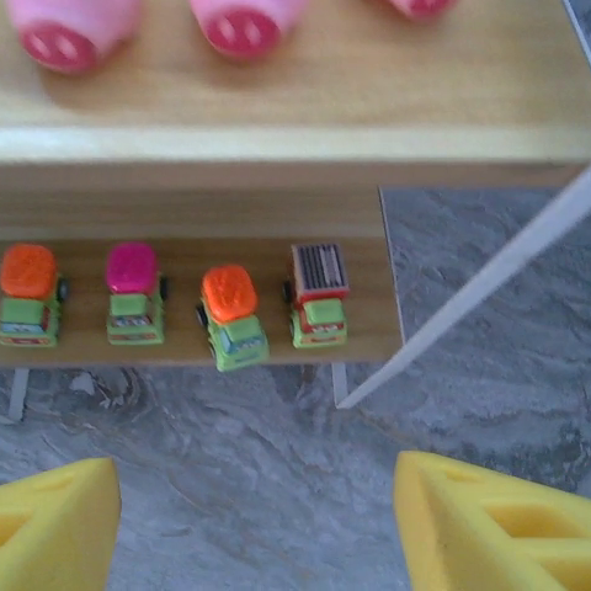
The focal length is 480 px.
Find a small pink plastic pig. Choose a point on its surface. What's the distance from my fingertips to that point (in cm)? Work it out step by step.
Where the fingertips would meet: at (257, 478), depth ≈ 9.3 cm
Small pink plastic pig: at (68, 36), depth ≈ 10.8 cm
Ahead = object depth - fingertip depth = 10.8 - 9.3 = 1.5 cm
Right of the fingertips ≈ -4.3 cm
Down from the fingertips ≈ -9.4 cm
Total distance = sqrt(ahead^2 + right^2 + down^2) = sqrt(1.5^2 + (-4.3)^2 + (-9.4)^2) = 10.4 cm
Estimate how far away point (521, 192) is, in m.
0.52
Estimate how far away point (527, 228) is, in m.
0.14
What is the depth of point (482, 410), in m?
0.43
